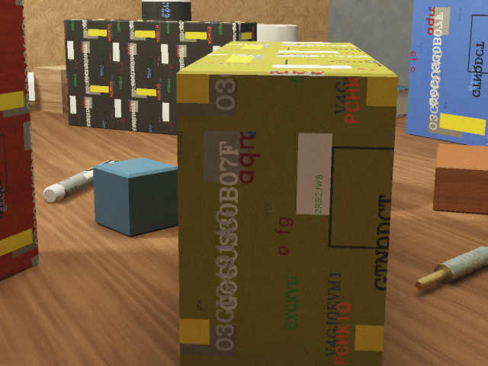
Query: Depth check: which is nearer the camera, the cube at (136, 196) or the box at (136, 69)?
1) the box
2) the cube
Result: 2)
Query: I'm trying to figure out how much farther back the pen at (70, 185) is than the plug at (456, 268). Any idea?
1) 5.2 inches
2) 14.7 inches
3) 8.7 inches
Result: 1)
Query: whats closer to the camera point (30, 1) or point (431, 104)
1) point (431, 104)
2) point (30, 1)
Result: 1)
